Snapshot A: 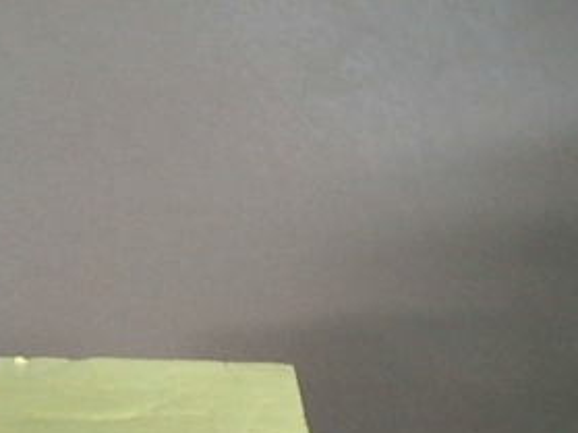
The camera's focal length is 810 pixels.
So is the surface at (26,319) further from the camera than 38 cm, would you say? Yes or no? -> No
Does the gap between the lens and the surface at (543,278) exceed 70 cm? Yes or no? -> No
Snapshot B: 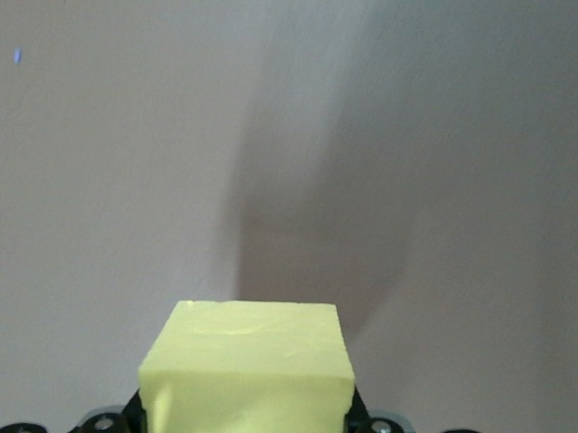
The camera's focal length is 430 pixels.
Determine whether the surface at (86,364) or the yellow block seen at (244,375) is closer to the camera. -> The yellow block seen at (244,375)
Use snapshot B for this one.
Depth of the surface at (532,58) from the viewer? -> 21.3 cm
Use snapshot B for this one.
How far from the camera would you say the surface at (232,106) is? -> 22.3 cm
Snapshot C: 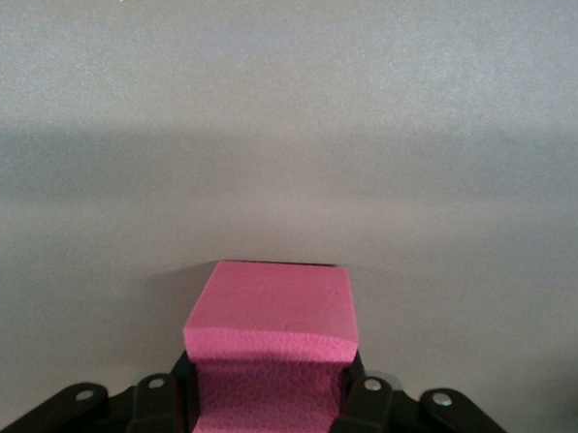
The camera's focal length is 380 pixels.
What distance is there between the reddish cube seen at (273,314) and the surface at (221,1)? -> 12.4 cm
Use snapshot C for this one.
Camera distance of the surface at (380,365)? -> 19.8 cm
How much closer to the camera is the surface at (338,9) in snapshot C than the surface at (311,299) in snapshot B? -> 7.3 cm
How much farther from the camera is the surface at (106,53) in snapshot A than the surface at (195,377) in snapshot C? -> 13.5 cm
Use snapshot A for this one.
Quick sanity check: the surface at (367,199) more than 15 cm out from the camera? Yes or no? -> Yes
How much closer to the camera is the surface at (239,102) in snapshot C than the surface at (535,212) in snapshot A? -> 13.5 cm
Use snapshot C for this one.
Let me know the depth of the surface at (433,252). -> 18.2 cm
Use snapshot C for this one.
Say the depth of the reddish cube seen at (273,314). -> 13.0 cm
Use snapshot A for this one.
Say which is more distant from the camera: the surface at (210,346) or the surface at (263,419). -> The surface at (210,346)
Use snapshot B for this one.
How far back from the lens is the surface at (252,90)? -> 22.2 cm
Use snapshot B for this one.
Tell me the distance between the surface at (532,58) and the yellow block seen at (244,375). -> 20.3 cm
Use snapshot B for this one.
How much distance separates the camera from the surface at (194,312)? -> 15.3 cm
